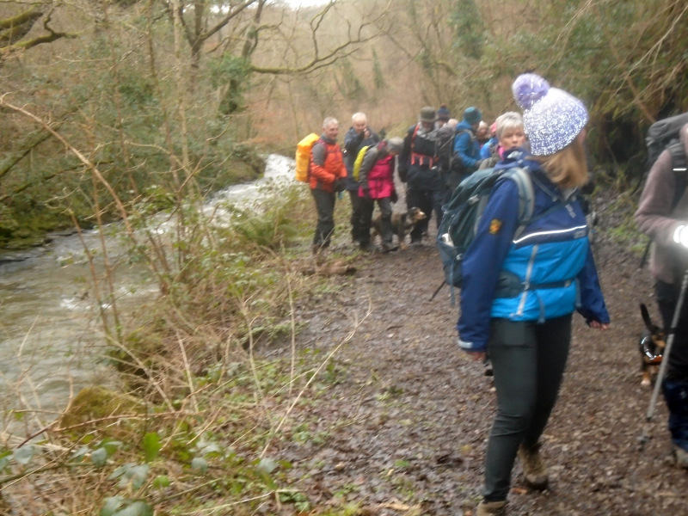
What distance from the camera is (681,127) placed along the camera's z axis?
11.1 ft

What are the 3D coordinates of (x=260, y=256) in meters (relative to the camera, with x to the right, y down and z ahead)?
(-1.41, -0.02, 11.27)

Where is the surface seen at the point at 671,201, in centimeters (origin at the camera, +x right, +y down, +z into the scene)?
(168, -29, 344)

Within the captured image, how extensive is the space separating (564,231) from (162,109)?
753 cm

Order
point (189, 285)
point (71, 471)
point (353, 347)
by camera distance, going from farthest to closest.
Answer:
point (189, 285)
point (353, 347)
point (71, 471)

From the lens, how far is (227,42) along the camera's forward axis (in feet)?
64.4

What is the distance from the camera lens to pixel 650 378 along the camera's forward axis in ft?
15.8

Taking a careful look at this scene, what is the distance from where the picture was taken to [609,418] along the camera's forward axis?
4.59 metres

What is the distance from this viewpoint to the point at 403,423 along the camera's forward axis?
203 inches

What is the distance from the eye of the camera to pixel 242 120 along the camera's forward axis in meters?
21.9

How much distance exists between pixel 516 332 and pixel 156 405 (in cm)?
363

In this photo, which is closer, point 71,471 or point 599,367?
point 71,471

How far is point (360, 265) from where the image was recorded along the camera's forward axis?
10562 mm

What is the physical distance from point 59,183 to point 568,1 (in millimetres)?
11953

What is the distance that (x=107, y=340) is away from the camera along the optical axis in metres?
7.72

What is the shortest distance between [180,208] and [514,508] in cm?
661

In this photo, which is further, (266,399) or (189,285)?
(189,285)

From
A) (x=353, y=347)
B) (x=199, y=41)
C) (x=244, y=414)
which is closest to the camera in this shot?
(x=244, y=414)

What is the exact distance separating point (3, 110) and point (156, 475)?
40.0 ft

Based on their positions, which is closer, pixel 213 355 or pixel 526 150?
pixel 526 150

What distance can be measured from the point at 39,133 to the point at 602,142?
1208cm

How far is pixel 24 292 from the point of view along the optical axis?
13.0 meters

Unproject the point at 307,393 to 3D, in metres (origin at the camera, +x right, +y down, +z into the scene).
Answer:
(-0.33, 1.22, 6.06)
